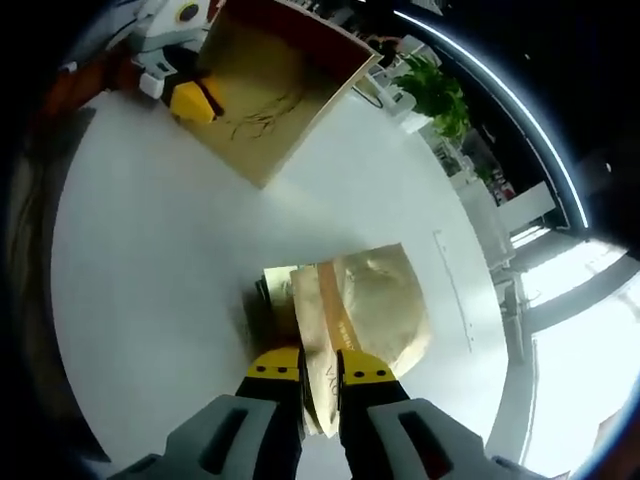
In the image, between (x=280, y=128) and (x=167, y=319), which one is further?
(x=280, y=128)

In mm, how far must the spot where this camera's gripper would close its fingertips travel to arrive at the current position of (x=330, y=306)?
21

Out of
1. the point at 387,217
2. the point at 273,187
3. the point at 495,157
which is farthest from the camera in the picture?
the point at 495,157

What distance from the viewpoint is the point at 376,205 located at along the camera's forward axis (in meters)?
0.311

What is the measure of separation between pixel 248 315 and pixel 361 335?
8.5cm

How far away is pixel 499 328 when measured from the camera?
0.652 metres

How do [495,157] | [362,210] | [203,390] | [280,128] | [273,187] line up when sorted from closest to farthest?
[203,390] → [280,128] → [273,187] → [362,210] → [495,157]

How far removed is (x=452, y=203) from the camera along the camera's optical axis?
27.80 inches

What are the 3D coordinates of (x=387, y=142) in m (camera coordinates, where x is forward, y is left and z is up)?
(0.495, -0.153, 0.271)

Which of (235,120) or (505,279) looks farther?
(505,279)

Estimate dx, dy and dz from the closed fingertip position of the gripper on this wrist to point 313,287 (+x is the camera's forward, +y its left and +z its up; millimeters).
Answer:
(4, 21, 30)

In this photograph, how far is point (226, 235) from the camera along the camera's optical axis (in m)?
0.152

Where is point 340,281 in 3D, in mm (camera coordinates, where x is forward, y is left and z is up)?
(155, -9, -26)

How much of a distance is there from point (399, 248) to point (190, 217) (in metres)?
0.201

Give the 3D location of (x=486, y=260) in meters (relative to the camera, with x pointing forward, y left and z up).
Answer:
(0.837, -0.775, -0.070)

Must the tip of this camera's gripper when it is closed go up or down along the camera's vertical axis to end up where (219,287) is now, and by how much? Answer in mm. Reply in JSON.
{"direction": "up", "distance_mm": 27}

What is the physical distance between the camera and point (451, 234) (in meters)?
0.523

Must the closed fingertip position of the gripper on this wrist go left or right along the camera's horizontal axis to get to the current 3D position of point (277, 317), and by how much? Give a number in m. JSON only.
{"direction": "left", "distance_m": 0.042}

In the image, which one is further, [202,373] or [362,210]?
[362,210]

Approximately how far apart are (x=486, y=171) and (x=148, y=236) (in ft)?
13.278

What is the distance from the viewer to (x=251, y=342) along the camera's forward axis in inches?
5.15

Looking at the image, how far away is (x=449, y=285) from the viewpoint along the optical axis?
38.6 cm

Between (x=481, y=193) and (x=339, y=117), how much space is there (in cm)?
89.3

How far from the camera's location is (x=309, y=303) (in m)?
0.125

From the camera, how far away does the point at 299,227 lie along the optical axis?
0.201 meters

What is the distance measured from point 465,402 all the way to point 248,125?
0.560 metres

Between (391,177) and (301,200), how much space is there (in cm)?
25.4
